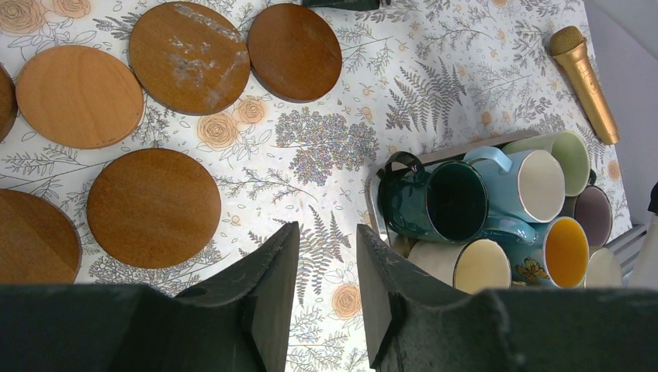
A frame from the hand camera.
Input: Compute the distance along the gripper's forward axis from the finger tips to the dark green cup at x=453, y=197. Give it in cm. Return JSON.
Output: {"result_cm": 17.1}
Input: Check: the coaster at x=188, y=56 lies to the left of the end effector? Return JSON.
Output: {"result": true}
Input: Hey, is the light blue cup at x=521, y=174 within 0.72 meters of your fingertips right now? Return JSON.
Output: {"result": true}
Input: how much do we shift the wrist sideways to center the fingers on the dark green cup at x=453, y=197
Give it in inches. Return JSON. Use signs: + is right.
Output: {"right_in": 5.9}
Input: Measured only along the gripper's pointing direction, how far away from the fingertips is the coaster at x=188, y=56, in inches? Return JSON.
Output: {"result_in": 8.7}
